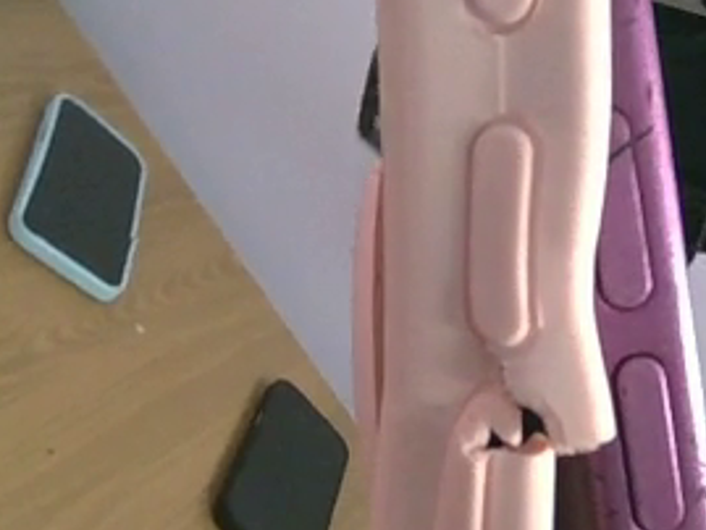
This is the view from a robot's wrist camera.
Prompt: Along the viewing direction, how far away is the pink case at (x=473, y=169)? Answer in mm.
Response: 51 mm

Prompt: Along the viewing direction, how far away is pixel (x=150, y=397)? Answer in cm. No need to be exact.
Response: 59 cm

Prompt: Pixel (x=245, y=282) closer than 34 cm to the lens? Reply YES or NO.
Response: NO

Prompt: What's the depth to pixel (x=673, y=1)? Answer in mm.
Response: 207 mm

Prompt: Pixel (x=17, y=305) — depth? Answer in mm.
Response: 553 mm

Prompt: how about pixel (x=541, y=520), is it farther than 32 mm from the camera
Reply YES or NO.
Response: YES

